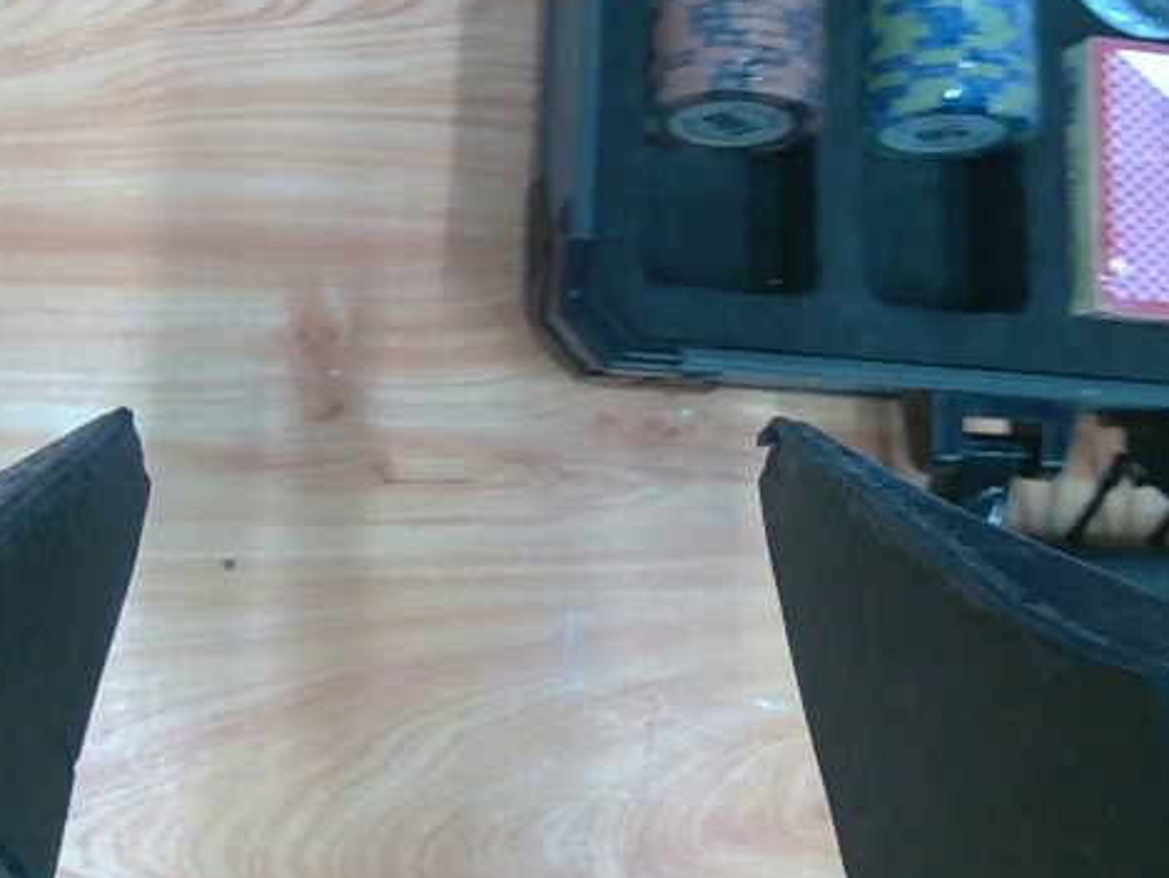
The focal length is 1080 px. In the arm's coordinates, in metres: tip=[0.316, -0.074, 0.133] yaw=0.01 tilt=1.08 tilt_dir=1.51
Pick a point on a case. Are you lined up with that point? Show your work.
Case: pixel (821, 268)
Where the gripper would land if it went straight down: (379, 476)
Error right in the picture ≈ 0.092 m
Error up in the picture ≈ 0.045 m
Picture right, in the arm's axes = (cos(yaw), sin(yaw)) = (cos(0.01), sin(0.01)) = (1.000, 0.010)
Picture up, in the arm's axes = (-sin(yaw), cos(yaw)) = (-0.010, 1.000)
Move = error right × picture right + error up × picture up = 0.092 × (1.000, 0.010) + 0.045 × (-0.010, 1.000) = (0.092, 0.046) m
Goal = tip + move = (0.316, -0.074) + (0.092, 0.046) = (0.408, -0.028) m
Length of the move = √(0.092² + 0.046²) = 0.103 m
Lined up (within 0.02 m)? 0.103 ≥ 0.02, so no
